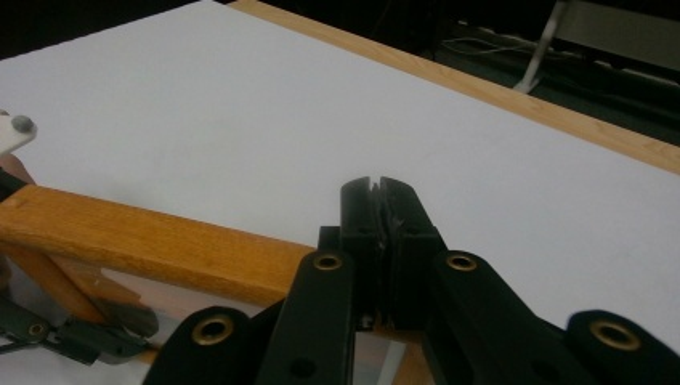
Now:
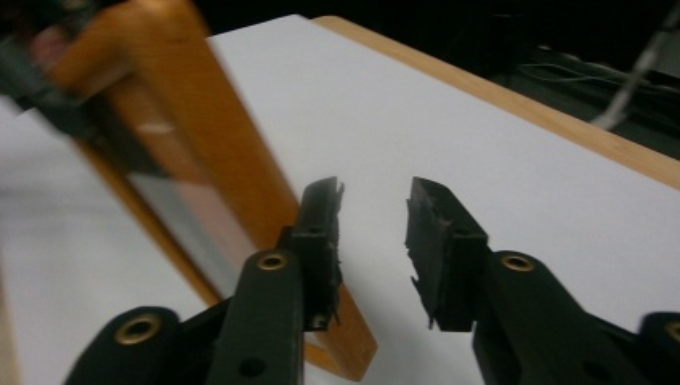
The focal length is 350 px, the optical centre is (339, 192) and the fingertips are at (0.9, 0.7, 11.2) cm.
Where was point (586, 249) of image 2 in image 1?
[520, 210]
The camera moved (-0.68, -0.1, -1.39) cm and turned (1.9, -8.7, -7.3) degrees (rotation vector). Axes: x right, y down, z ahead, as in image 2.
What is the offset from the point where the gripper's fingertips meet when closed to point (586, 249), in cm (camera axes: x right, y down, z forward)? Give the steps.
Match in image 1: (520, 210)
Lens distortion: small
Corrected for the turn = (520, 210) rotated by (-1.9, 8.7, 7.3) degrees = (589, 253)
Parallax in y = 253 - 249 = 4 px, too small to triangulate
Depth by eye: about 27.9 cm
Right of the camera: about 19.9 cm
Down from the camera: about 4.6 cm
Offset = (right, down, depth) - fingertips = (19.9, 4.6, 27.9) - (0.9, 0.7, 11.2) = (19.0, 3.9, 16.7) cm
Between the fingers? no
